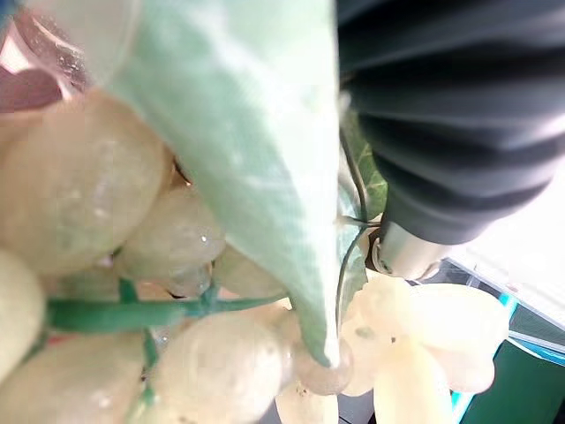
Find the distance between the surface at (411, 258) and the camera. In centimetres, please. approximately 8.5 cm
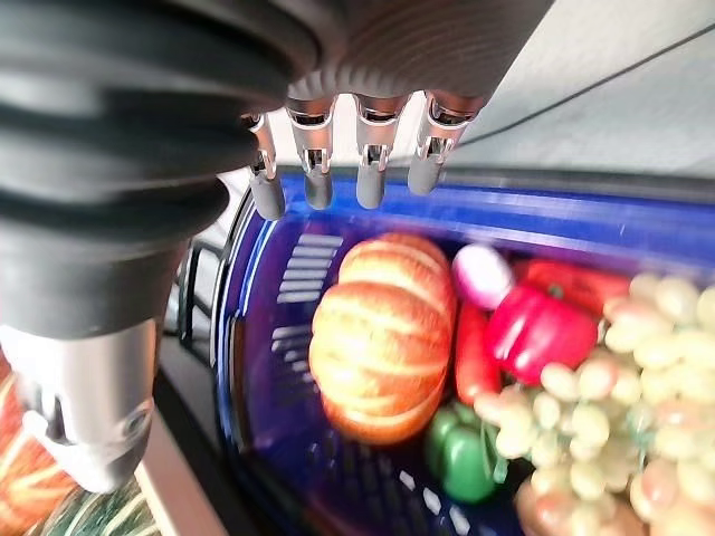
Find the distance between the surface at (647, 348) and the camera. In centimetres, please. approximately 23.2 cm
